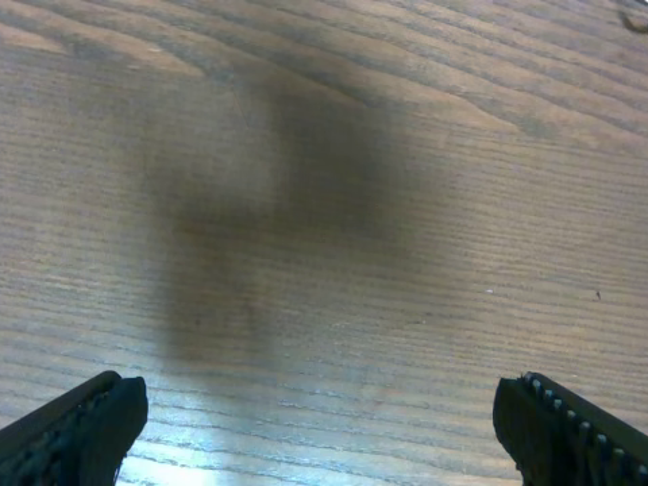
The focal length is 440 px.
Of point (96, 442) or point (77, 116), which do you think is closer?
point (96, 442)

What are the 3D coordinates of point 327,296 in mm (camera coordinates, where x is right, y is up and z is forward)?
(1, -24, 198)

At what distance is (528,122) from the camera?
22.8 cm

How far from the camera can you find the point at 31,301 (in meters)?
0.179

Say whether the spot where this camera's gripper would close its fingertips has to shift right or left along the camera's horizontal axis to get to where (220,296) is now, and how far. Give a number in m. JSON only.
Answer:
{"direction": "left", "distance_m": 0.044}

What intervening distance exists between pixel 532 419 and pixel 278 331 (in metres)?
0.122

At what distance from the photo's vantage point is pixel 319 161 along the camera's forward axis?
207 mm

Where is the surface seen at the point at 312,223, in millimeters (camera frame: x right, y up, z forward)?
(-5, 9, 202)

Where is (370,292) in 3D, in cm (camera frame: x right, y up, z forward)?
(2.1, -2.3, 20.1)

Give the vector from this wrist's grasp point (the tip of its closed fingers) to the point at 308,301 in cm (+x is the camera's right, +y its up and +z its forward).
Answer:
(-0.6, 0.8, 10.1)

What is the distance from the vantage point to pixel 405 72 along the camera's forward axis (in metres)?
0.222

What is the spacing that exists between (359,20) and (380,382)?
0.582ft

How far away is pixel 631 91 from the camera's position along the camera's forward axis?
242 millimetres

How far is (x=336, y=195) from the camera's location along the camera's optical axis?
206 mm

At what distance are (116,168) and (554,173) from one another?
213 mm

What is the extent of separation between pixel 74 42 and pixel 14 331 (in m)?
0.130

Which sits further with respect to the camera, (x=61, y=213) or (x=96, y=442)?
(x=61, y=213)

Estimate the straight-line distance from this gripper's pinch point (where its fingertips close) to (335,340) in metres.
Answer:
0.101

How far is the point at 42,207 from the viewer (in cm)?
18.5

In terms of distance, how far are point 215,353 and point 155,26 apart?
15.4cm

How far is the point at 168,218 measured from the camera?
192mm

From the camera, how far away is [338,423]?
19.0 cm

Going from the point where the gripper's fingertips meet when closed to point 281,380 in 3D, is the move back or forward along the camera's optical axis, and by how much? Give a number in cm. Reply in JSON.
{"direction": "forward", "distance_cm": 9.4}

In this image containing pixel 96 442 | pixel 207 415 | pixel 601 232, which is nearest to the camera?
pixel 96 442

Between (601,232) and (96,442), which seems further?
(601,232)

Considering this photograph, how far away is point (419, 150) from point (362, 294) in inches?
3.02

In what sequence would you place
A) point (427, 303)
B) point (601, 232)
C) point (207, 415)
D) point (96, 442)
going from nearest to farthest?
point (96, 442) < point (207, 415) < point (427, 303) < point (601, 232)
